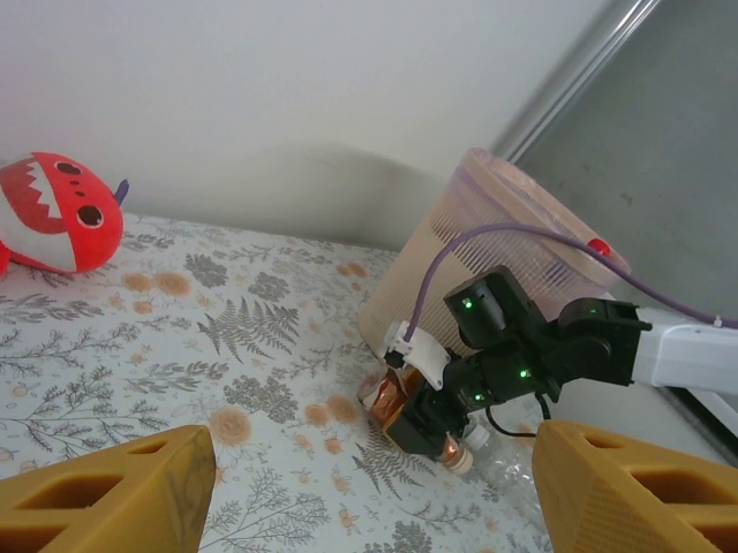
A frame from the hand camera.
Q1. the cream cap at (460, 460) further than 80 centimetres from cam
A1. No.

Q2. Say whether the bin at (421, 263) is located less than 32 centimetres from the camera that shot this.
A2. No.

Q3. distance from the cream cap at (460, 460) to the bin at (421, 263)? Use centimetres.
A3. Approximately 25.4 centimetres.

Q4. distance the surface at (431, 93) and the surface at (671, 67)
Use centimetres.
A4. Approximately 44.6 centimetres.

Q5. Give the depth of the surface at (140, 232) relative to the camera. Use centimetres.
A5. Approximately 57.5 centimetres.

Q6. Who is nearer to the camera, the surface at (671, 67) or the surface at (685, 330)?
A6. The surface at (685, 330).

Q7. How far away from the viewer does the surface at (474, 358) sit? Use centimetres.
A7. Approximately 46.7 centimetres.

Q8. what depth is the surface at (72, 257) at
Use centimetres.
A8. Approximately 42.1 centimetres.

